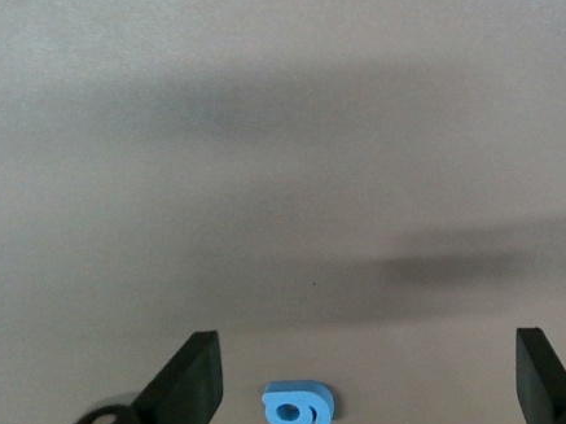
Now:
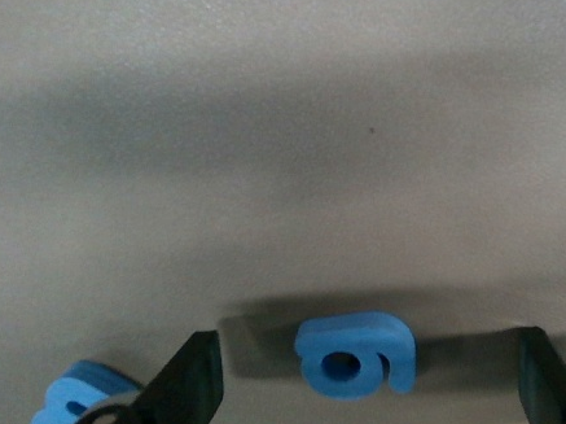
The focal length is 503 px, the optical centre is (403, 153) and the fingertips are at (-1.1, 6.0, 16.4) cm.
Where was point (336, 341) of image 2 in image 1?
[286, 397]
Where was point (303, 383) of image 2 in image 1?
[265, 418]
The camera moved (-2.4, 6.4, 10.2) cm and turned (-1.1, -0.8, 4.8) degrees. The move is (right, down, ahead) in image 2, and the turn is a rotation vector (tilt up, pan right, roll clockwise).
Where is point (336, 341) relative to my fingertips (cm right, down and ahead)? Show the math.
Same point in image 1: (286, 397)
Lens distortion: too large to triangulate
Depth ≈ 13.7 cm
Right of the camera = (x − centre x) × depth / focal length = (336 − 403) × 13.7 / 503 = -1.8 cm
Down from the camera = (y − centre y) × depth / focal length = (341 − 153) × 13.7 / 503 = 5.1 cm
Offset = (right, down, depth) − fingertips = (-1.8, 5.1, 13.7) − (-1.1, 6.0, 16.4) = (-0.7, -0.9, -2.7) cm
Between the fingers? maybe
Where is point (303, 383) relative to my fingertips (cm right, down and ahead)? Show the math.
Same point in image 1: (265, 418)
Lens distortion: small, but the shift is too small to rely on once the turn is undone
Depth ≈ 15.2 cm
Right of the camera = (x − centre x) × depth / focal length = (303 − 403) × 15.2 / 503 = -3.0 cm
Down from the camera = (y − centre y) × depth / focal length = (383 − 153) × 15.2 / 503 = 7.0 cm
Offset = (right, down, depth) − fingertips = (-3.0, 7.0, 15.2) − (-1.1, 6.0, 16.4) = (-1.9, 1.0, -1.2) cm
Between the fingers? yes
